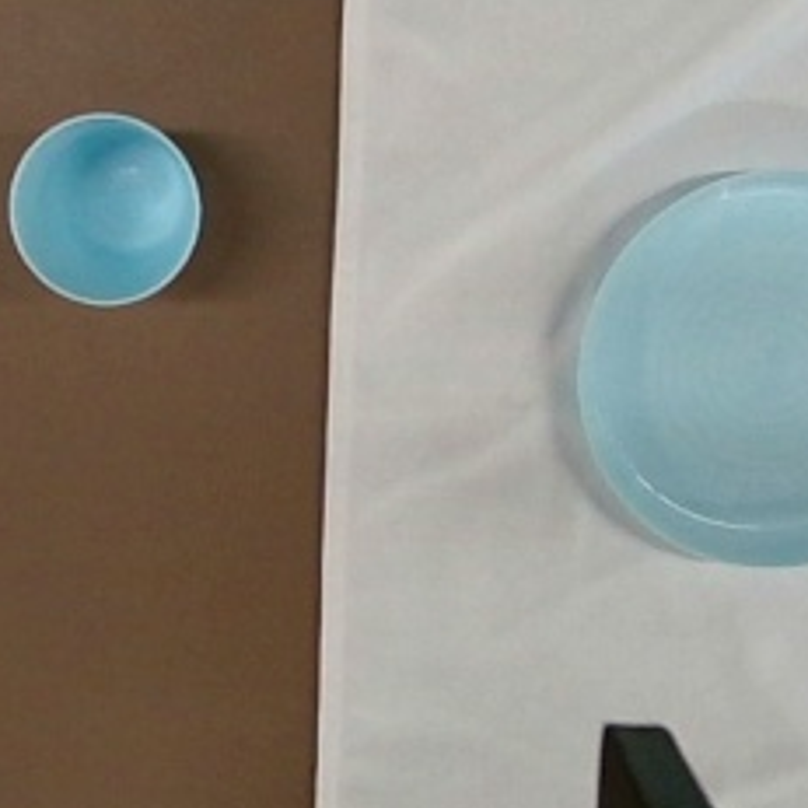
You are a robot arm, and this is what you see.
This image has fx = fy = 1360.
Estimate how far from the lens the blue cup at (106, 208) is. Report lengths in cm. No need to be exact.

Roughly 62 cm.

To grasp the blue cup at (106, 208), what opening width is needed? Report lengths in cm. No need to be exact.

About 8 cm, judging by the image.

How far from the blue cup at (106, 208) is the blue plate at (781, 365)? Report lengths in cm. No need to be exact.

Roughly 32 cm in a straight line.

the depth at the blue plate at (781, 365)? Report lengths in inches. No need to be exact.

I'd estimate 25 in.

